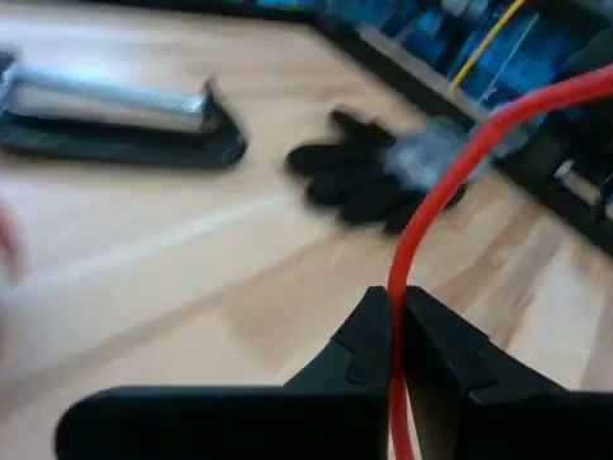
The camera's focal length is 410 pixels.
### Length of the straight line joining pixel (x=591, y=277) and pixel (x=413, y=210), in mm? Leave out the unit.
211

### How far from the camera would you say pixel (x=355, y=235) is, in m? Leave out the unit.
0.285

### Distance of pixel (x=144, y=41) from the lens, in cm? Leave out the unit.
37.9

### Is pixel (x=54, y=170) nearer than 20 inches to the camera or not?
yes

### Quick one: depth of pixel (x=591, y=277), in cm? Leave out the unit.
36.6

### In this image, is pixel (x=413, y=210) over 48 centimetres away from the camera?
no

